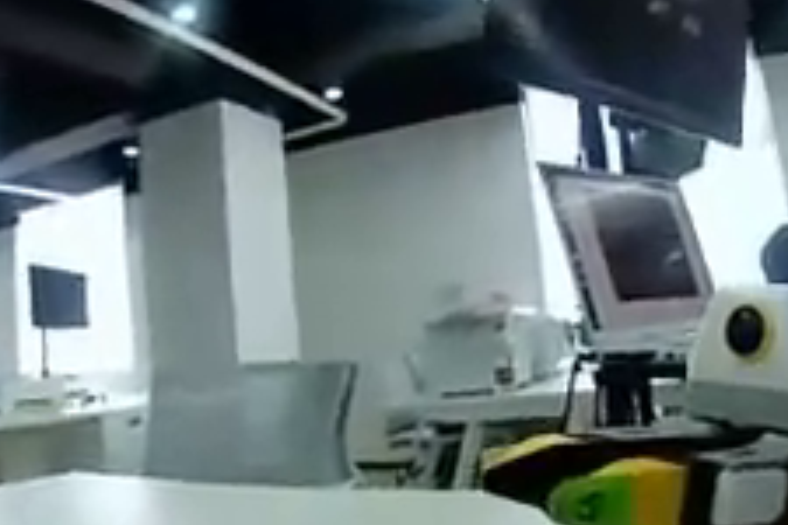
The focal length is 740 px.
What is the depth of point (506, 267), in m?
4.545
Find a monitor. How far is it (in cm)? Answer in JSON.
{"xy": [625, 225], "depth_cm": 90.8}
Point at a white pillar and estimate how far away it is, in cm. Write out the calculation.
Pixel: (211, 166)
Opposite edges: (140, 242), (287, 231)
Apparent span = √((287 - 140)² + (242 - 231)²) = 147 px
Real span ≈ 92.3 cm
Distance from the camera = focal length · real span / apparent span = 740 · 92.3 / 147 = 464.6 cm
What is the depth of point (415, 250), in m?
4.885
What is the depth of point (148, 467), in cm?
192.2
